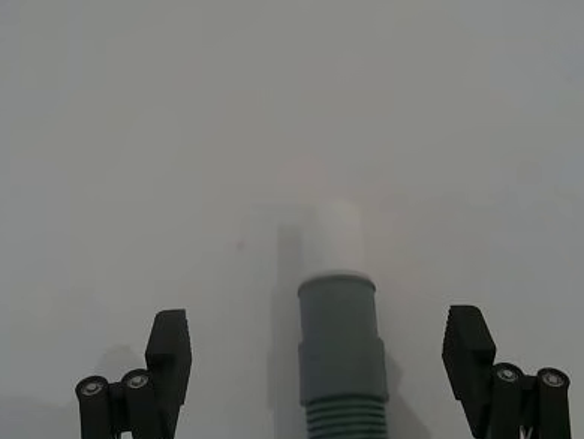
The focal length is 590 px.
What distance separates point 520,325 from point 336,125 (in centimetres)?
10.0

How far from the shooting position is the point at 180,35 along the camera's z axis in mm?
267

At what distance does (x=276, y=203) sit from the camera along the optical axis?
220 millimetres

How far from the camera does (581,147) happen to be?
224 mm

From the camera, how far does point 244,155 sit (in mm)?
231

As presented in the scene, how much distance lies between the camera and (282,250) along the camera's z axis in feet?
0.698

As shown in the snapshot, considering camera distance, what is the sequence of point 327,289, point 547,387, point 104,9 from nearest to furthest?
point 547,387
point 327,289
point 104,9

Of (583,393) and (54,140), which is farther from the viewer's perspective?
(54,140)

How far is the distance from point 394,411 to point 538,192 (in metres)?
0.097

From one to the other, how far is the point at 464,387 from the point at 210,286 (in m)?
0.097

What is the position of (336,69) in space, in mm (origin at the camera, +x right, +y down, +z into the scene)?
(18, -60, 242)

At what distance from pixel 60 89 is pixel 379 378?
187mm

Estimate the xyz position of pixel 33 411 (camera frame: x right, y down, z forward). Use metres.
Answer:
(-0.088, 0.065, 0.196)

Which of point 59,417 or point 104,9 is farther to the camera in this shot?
point 104,9

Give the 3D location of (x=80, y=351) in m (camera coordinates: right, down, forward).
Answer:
(-0.075, 0.046, 0.205)

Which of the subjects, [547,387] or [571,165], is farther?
[571,165]

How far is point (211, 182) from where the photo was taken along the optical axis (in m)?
0.228

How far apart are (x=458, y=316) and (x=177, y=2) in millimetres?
197

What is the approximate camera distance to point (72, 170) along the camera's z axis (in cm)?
24.2

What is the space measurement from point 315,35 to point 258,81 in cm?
3.2

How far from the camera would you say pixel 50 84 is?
264 millimetres

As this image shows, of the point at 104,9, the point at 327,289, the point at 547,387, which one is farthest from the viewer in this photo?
the point at 104,9

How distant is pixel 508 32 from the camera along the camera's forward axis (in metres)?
0.248
